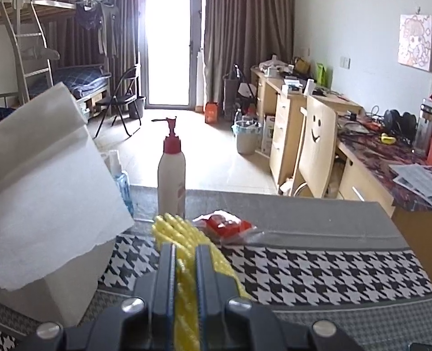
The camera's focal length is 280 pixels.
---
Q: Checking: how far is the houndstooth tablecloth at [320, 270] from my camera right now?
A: Roughly 0.4 m from the viewpoint.
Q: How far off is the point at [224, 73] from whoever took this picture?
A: About 3.5 m from the camera.
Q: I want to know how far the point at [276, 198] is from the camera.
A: Around 0.6 m.
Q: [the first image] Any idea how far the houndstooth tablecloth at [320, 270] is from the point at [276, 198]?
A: About 0.2 m apart.
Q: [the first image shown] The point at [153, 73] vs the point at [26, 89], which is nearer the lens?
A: The closer one is the point at [26, 89].
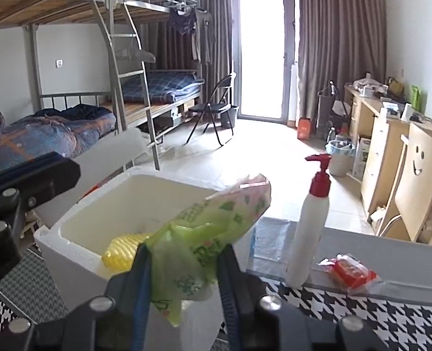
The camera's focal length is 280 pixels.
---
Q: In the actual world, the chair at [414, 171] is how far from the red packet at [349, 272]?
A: roughly 0.9 m
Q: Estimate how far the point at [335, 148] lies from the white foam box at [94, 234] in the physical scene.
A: 2.4 m
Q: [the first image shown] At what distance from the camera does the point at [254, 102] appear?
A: I'd estimate 3.1 m.
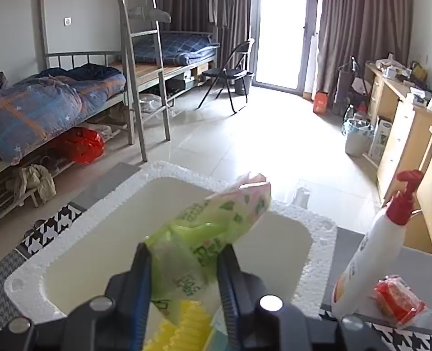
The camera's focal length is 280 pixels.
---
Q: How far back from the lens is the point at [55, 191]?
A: The point at [55, 191] sits about 1.5 m away.
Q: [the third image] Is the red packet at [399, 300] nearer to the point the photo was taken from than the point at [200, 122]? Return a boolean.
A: true
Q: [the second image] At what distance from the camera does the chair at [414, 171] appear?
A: Maybe 1.0 m.
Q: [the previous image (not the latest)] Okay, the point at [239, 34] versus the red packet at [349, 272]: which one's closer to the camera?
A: The red packet at [349, 272], by the look of it.
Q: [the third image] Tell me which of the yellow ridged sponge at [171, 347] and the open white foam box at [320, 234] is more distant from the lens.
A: The more distant is the open white foam box.
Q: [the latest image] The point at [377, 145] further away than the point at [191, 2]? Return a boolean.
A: false
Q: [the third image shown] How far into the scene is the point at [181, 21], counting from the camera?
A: About 3.4 m from the camera.
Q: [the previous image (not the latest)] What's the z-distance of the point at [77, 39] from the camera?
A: Looks like 2.5 m.
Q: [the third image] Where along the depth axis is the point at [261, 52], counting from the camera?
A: The camera is 3.5 m from the point at [261, 52].
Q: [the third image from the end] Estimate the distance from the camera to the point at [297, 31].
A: I'd say 3.1 m.
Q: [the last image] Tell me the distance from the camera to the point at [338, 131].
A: Looks like 2.7 m.
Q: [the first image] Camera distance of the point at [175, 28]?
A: Maybe 3.4 m.
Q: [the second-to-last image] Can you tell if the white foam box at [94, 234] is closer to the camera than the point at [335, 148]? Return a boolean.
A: true
